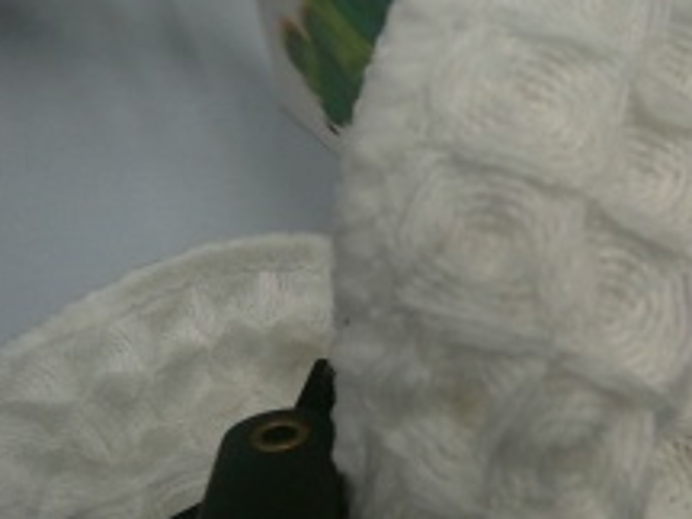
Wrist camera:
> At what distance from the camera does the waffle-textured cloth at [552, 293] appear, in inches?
2.3 in
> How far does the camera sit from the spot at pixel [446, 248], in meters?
0.060 m
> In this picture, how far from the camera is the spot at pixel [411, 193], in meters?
0.062 m
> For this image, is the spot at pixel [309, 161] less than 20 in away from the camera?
Yes
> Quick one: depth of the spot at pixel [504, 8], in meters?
0.064 m
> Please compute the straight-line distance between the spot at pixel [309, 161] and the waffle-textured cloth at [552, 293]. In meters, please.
0.196 m
